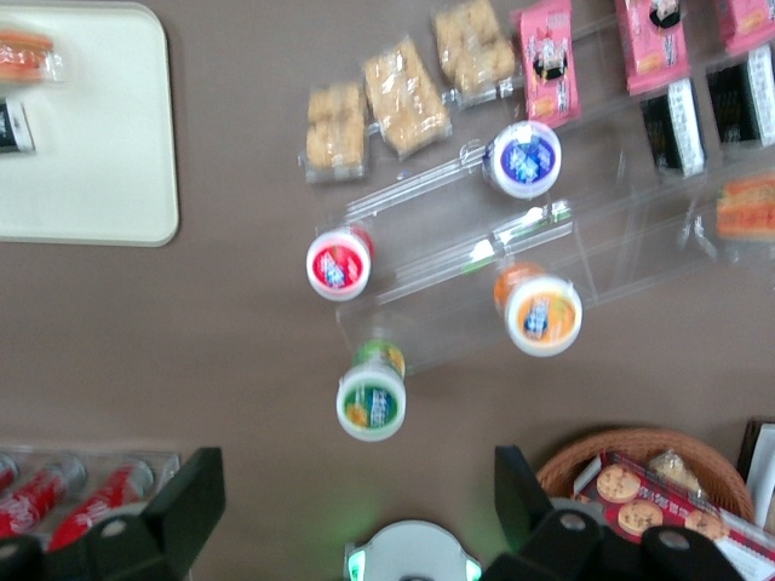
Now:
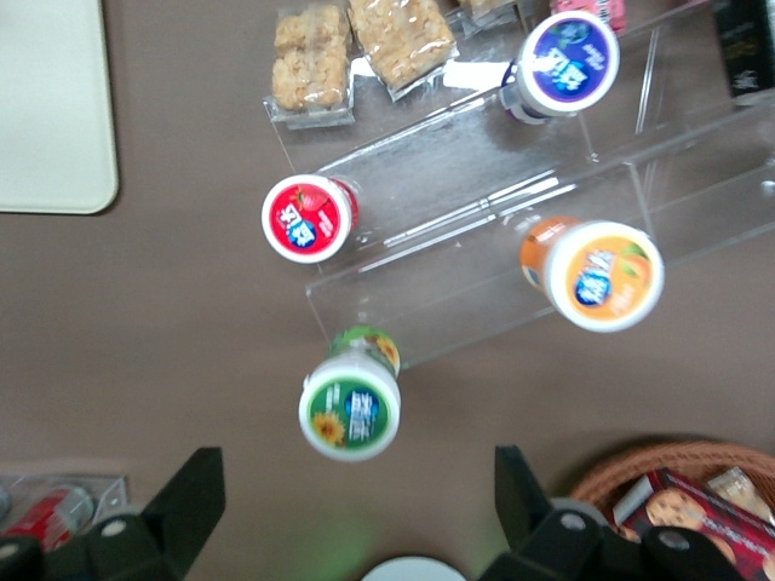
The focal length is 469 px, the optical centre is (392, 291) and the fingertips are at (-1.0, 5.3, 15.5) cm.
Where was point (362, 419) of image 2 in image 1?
[380, 408]
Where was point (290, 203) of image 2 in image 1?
[328, 255]
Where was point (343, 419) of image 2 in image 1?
[366, 408]
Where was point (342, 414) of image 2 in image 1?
[366, 405]
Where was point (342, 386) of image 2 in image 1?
[366, 385]
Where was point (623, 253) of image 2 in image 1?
[555, 301]
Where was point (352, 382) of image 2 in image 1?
[373, 383]
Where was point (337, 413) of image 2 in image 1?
[362, 404]
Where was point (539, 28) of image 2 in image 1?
[505, 135]
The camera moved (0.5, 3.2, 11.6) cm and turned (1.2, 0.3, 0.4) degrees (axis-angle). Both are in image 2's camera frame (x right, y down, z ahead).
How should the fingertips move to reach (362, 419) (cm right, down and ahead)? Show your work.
Match in image 1: (380, 408)
Lens distortion: small
Corrected for the turn = (380, 408) rotated by (-1.2, -0.3, -0.4) degrees = (378, 419)
Parallax in x = 378 − 362 = 16 px
Pixels from centre = 378 − 392 = -14 px
Depth = (focal length × move right − pixels from centre × move ahead) ÷ parallax = (469 × 0.5 − (-14) × 11.6) ÷ 16 = (234.5 − (-162.4)) ÷ 16 = 396.9 ÷ 16 = 24.8 cm
Right of the camera = (x − centre x) × depth ÷ focal length = (362 − 392) × 24.8 ÷ 469 = -1.6 cm
Down from the camera = (y − centre y) × depth ÷ focal length = (419 − 291) × 24.8 ÷ 469 = 6.8 cm
From the fingertips = (right, down, depth) − fingertips = (-1.6, 6.8, 24.8) − (-1.0, 5.3, 15.5) = (-0.6, 1.5, 9.3) cm
Between the fingers? no
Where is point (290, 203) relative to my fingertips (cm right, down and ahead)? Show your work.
Match in image 1: (328, 255)
Lens distortion: small
Corrected for the turn = (328, 255) rotated by (-1.2, -0.3, -0.4) degrees = (325, 265)
Parallax in y = 265 − 203 = 62 px
Pixels from centre = 265 − 291 = -26 px
Depth = (focal length × move down − pixels from centre × move ahead) ÷ parallax = (469 × 3.2 − (-26) × 11.6) ÷ 62 = (1500.8 − (-301.6)) ÷ 62 = 1802.4 ÷ 62 = 29.1 cm
Right of the camera = (x − centre x) × depth ÷ focal length = (290 − 392) × 29.1 ÷ 469 = -6.3 cm
Down from the camera = (y − centre y) × depth ÷ focal length = (203 − 291) × 29.1 ÷ 469 = -5.5 cm
From the fingertips = (right, down, depth) − fingertips = (-6.3, -5.5, 29.1) − (-1.0, 5.3, 15.5) = (-5.3, -10.8, 13.6) cm
Between the fingers? no
